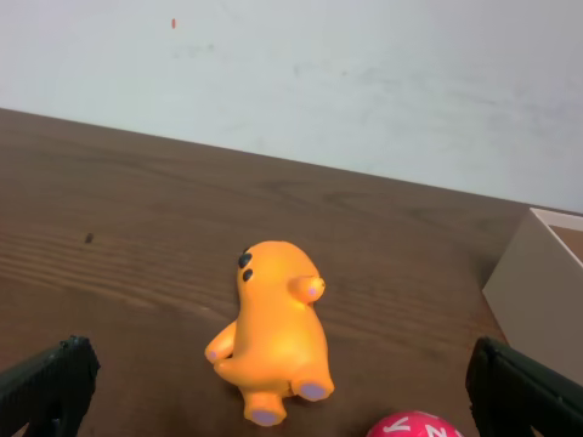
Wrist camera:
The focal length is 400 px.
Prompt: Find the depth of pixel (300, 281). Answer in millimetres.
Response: ~262mm.

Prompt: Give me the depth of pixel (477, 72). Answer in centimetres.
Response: ~53.8cm.

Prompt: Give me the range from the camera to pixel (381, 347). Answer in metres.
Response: ~0.324m.

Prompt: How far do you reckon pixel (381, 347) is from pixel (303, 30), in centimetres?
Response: ~41.1cm.

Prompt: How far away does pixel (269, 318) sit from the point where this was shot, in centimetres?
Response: ~24.5cm.

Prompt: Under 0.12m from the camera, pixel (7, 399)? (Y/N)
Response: Y.

